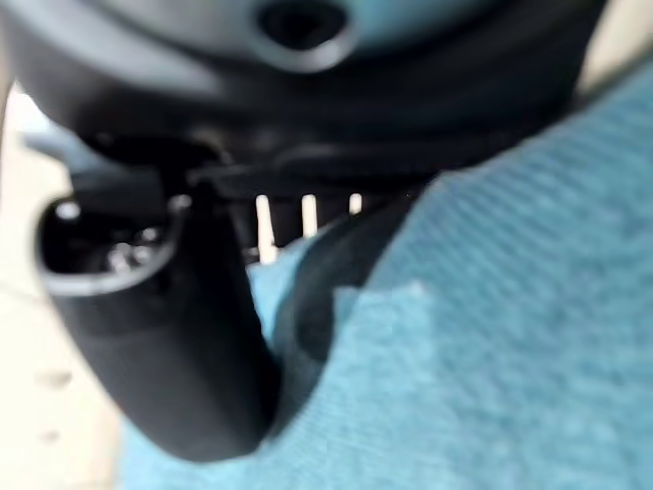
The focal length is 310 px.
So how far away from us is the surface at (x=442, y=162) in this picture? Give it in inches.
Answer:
2.4
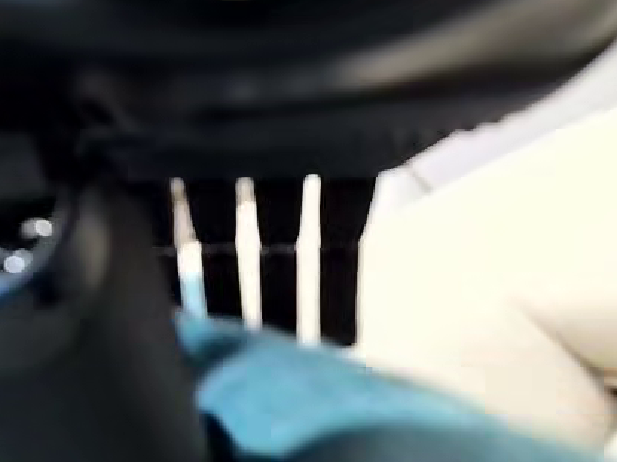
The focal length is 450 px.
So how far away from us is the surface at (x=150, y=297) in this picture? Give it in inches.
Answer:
2.7
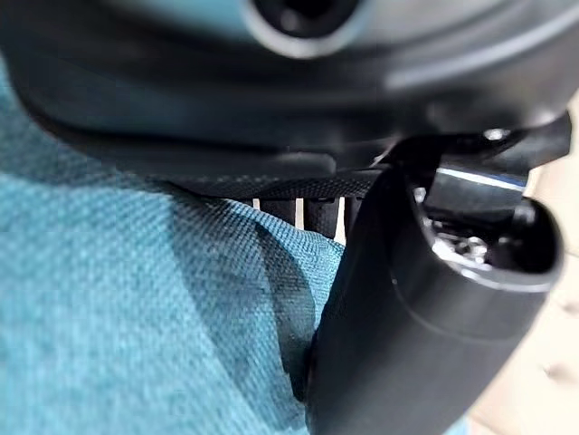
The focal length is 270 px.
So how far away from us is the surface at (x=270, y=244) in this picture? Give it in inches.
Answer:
3.7
